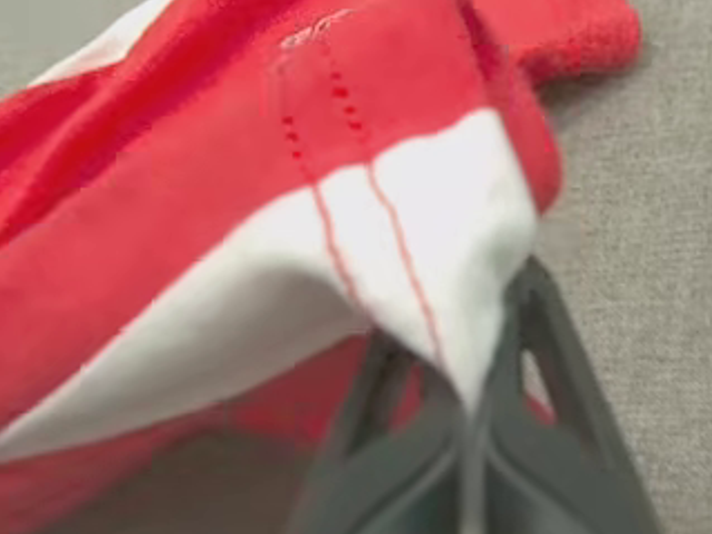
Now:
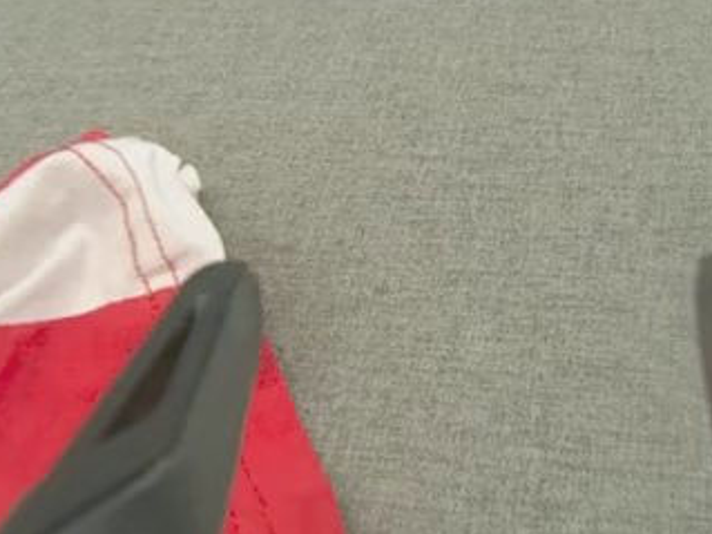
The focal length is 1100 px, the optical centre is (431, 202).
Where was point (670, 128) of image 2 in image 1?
out of view
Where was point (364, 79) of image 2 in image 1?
out of view
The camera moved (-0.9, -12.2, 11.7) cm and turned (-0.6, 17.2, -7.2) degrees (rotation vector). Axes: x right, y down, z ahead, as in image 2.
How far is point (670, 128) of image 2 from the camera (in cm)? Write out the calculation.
Match in image 1: out of view, so can't triangulate
Estimated depth ≈ 24.4 cm
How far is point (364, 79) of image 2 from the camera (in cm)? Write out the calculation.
Match in image 1: out of view, so can't triangulate
Estimated depth ≈ 27.0 cm
